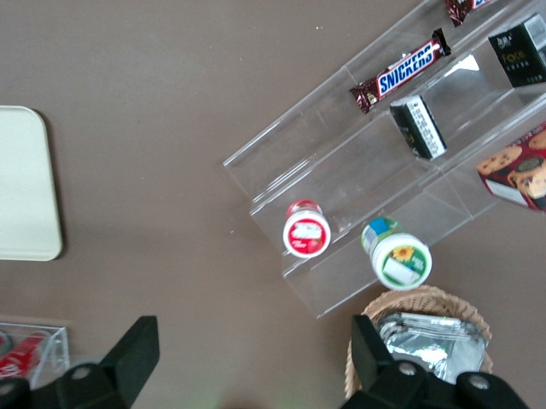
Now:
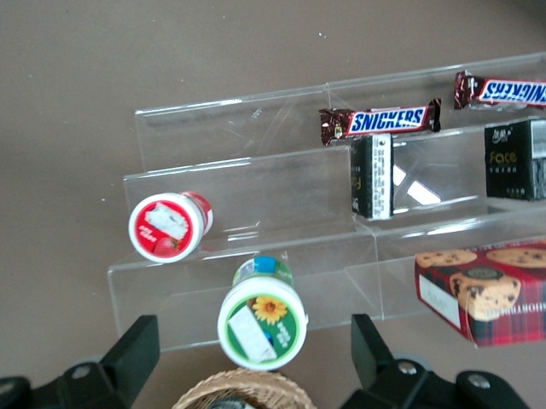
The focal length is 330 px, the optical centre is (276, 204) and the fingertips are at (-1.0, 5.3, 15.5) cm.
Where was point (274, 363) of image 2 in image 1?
[420, 280]
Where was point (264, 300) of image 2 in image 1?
[397, 250]
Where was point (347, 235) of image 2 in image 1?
[421, 177]
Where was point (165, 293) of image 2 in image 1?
[324, 271]
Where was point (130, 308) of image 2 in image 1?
[307, 291]
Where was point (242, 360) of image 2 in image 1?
[401, 286]
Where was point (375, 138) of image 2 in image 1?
[409, 104]
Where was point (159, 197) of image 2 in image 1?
[293, 220]
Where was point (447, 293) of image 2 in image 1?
[510, 187]
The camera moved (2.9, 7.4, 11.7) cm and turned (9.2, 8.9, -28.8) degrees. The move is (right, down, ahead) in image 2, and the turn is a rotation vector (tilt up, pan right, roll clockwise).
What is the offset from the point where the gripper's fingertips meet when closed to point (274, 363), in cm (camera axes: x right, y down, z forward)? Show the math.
Same point in image 1: (420, 280)
Lens distortion: small
Corrected for the turn = (420, 280) rotated by (-9.2, -8.9, 28.8) degrees = (304, 382)
Parallax in x = 304 - 274 = 30 px
Pixels from centre = 304 - 276 = 28 px
Depth = (focal length * move right - pixels from centre * move ahead) / parallax = (330 * 2.9 - 28 * 11.7) / 30 = (957 - 327.6) / 30 = 629.4 / 30 = 21.0 cm
Right of the camera = (x - centre x) * depth / focal length = (274 - 276) * 21.0 / 330 = -0.1 cm
Down from the camera = (y - centre y) * depth / focal length = (363 - 204) * 21.0 / 330 = 10.1 cm
From the fingertips = (right, down, depth) - fingertips = (-0.1, 10.1, 21.0) - (-1.0, 5.3, 15.5) = (0.9, 4.8, 5.5) cm
Would closing now pinch that exact spot? no
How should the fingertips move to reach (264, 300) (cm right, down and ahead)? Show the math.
Same point in image 1: (397, 250)
Lens distortion: small
Corrected for the turn = (397, 250) rotated by (-9.2, -8.9, 28.8) degrees = (298, 342)
Parallax in y = 342 - 300 = 42 px
Pixels from centre = 342 - 204 = 138 px
Depth = (focal length * move down - pixels from centre * move ahead) / parallax = (330 * 7.4 - 138 * 11.7) / 42 = (2442 - 1614.6) / 42 = 827.4 / 42 = 19.7 cm
Right of the camera = (x - centre x) * depth / focal length = (264 - 276) * 19.7 / 330 = -0.7 cm
Down from the camera = (y - centre y) * depth / focal length = (300 - 204) * 19.7 / 330 = 5.7 cm
From the fingertips = (right, down, depth) - fingertips = (-0.7, 5.7, 19.7) - (-1.0, 5.3, 15.5) = (0.3, 0.4, 4.2) cm
Would closing now pinch that exact spot? no
